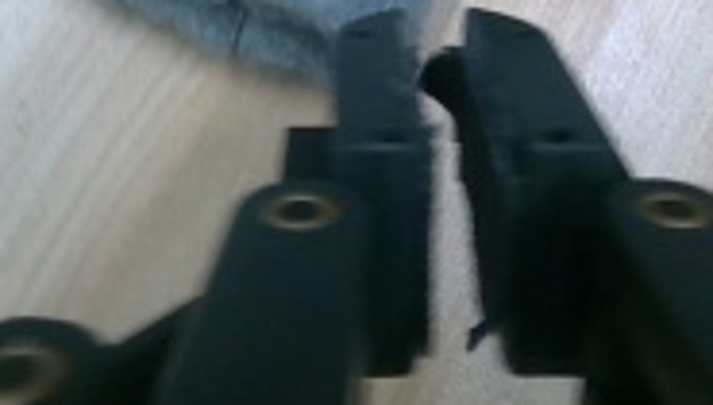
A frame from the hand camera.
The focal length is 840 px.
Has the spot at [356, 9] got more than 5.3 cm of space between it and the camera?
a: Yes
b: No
a: Yes
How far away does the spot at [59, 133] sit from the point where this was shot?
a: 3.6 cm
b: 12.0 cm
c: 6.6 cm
b: 12.0 cm
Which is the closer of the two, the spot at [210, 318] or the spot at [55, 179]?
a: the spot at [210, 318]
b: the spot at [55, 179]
a: the spot at [210, 318]
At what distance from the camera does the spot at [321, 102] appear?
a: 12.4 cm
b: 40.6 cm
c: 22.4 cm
a: 12.4 cm
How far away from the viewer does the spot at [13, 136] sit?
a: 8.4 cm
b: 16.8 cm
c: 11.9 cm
c: 11.9 cm
